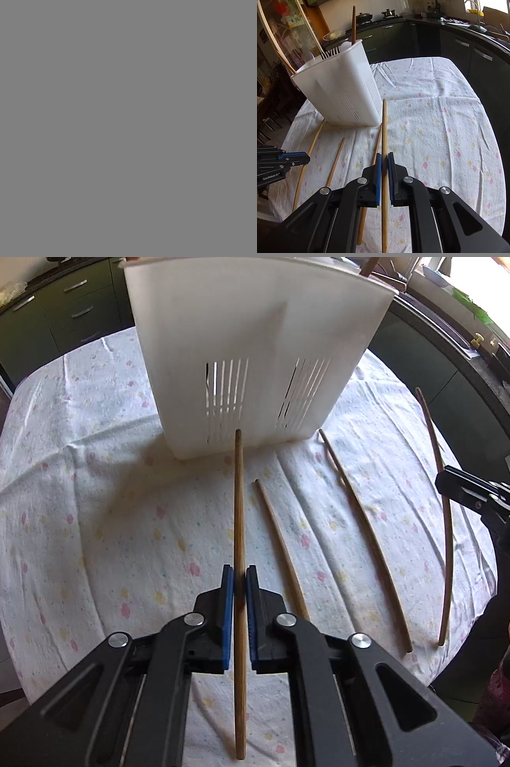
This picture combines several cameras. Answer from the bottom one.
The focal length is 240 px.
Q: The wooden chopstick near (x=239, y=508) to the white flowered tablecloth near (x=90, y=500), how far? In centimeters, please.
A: approximately 13.0 centimeters
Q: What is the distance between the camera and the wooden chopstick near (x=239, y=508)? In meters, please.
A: approximately 0.131 meters
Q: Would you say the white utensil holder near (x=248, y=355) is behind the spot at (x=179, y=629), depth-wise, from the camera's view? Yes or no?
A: yes
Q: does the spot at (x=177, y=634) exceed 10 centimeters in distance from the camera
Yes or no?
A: no
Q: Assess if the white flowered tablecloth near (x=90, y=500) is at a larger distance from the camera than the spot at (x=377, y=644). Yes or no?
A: yes
